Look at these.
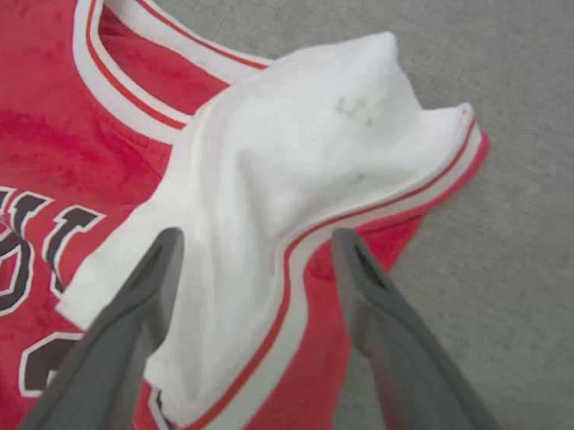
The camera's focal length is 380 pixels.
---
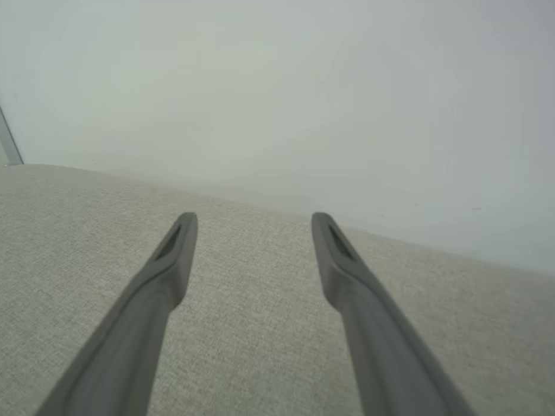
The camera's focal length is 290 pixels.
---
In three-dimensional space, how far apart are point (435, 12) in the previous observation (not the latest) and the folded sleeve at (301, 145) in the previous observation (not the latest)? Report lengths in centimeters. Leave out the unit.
13.7
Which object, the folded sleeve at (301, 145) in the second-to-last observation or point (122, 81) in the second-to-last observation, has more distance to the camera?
point (122, 81) in the second-to-last observation
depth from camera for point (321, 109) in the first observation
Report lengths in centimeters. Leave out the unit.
12.3
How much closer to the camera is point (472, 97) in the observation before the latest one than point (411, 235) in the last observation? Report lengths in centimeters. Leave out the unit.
25.3
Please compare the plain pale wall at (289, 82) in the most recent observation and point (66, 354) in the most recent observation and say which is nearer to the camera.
point (66, 354) in the most recent observation
